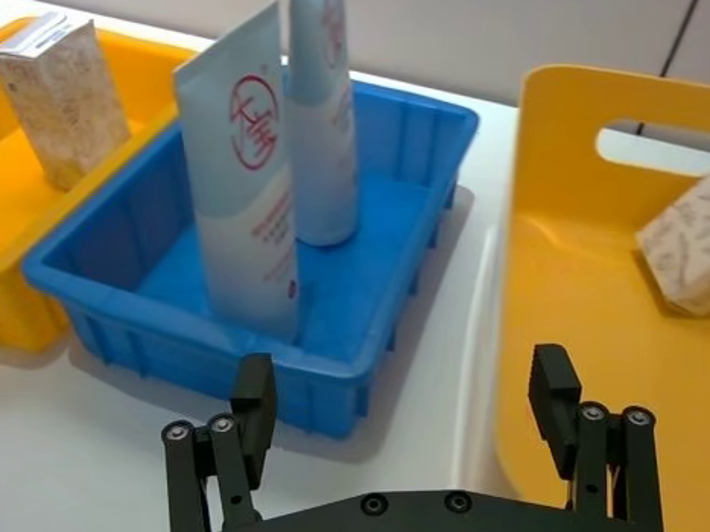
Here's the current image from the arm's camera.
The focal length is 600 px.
Query: What distance is the spot at [643, 455] from the camera at? (in millimetres)
Result: 138
Query: What distance is the spot at [202, 85] from the camera at? (in millimetres)
Result: 216
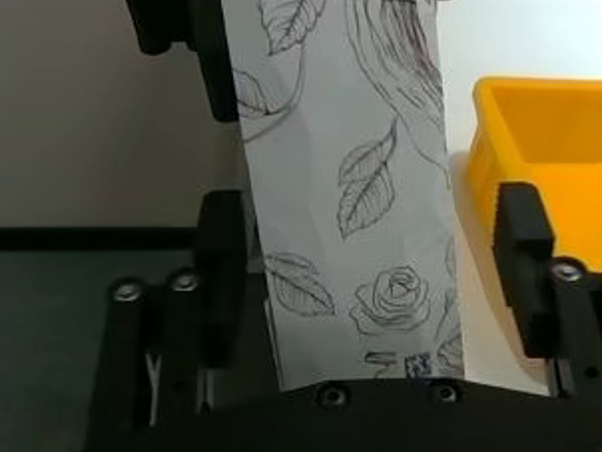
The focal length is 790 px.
Query: What distance is the spot at [118, 381] from the camera at? (in millimetres)
Result: 141
Query: What distance is the spot at [433, 323] from the camera at? (in millimetres)
Result: 141
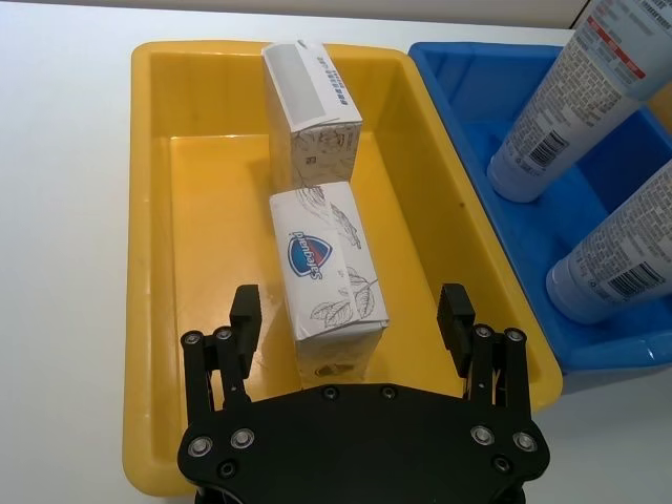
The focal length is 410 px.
Query: What distance is the spot at [431, 428] from the camera at? (in millimetres)
Result: 113
Query: What distance is the spot at [479, 189] from the camera at? (in millimetres)
Result: 246
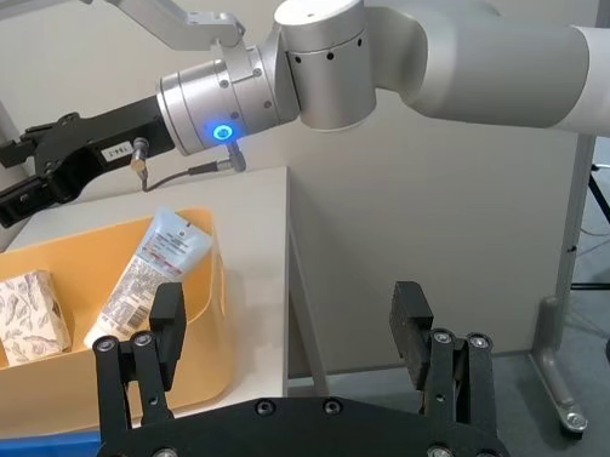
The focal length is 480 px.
Query: What distance is the spot at [7, 304] from the camera at? (in millimetres)
Result: 488
Query: What distance is the spot at [27, 62] from the camera at? (in millimetres)
Result: 744
